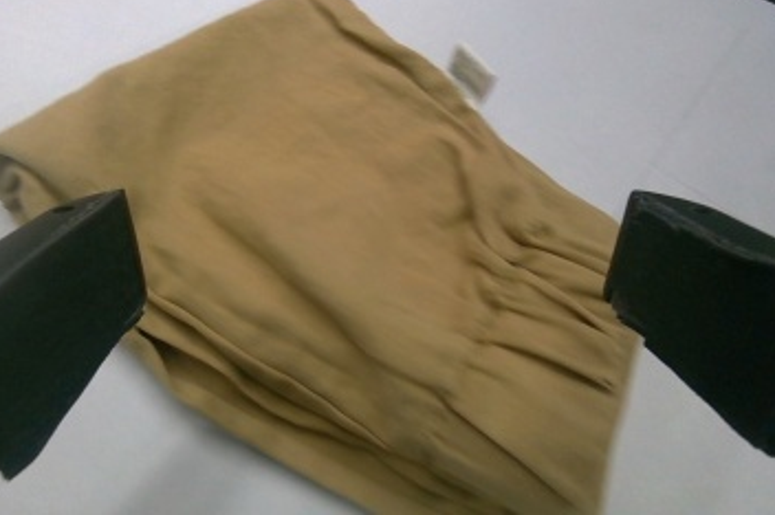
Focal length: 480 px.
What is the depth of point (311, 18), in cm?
23.7
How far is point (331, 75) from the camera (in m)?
0.220
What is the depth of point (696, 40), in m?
0.312
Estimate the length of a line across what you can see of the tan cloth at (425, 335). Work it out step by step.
Actual size ≈ 22.3 cm
Endpoints: (117, 68), (603, 489)
Size in the image = √((603 − 117)² + (489 − 68)²) = 643 px
